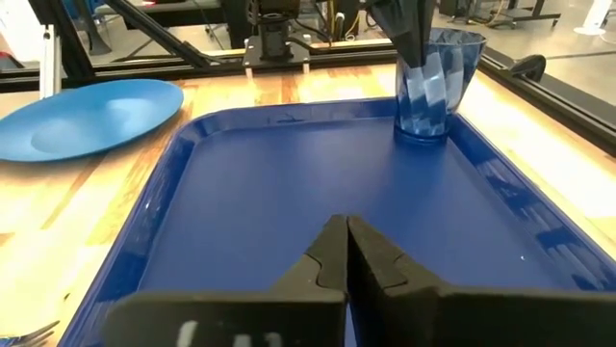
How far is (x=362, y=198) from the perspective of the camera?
0.29 m

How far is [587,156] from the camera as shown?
0.31 m

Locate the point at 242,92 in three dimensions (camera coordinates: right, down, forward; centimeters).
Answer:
(-10.4, -13.4, 50.2)

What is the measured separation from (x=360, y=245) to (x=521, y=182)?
0.26 metres

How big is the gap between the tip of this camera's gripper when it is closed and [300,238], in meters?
0.15

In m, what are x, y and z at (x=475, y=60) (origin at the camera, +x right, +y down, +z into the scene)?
(0.175, -0.120, 0.326)

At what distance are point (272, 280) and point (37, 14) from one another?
617 mm

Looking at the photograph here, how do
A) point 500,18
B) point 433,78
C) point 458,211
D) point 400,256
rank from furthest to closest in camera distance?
point 500,18, point 433,78, point 458,211, point 400,256

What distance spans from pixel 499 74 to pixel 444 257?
14.56 inches

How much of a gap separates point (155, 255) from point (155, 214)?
1.66 inches

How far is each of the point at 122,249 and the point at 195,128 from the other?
194mm

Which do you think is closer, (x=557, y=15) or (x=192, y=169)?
(x=192, y=169)

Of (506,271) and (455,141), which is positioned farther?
(455,141)

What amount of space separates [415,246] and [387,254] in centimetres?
18.3

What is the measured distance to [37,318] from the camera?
220mm

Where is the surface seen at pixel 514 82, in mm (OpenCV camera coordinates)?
(292, -132, 441)

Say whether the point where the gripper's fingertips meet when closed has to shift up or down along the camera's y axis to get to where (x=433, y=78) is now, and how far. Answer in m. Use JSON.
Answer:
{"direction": "up", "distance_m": 0.121}

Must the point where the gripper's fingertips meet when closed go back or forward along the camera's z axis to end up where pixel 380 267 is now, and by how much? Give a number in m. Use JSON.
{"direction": "back", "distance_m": 0.041}

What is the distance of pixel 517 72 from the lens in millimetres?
457

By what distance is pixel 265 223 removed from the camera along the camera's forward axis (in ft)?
0.90

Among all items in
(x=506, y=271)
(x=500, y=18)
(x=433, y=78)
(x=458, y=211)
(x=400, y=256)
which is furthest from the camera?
(x=500, y=18)

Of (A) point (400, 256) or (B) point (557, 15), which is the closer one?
(A) point (400, 256)

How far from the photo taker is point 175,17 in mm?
890

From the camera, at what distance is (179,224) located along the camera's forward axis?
0.28 m

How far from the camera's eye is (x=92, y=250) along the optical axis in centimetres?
26.5

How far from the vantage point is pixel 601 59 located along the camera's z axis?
6.686ft

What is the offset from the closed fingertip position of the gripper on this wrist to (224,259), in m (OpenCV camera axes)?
(-0.075, 0.047, 0.138)
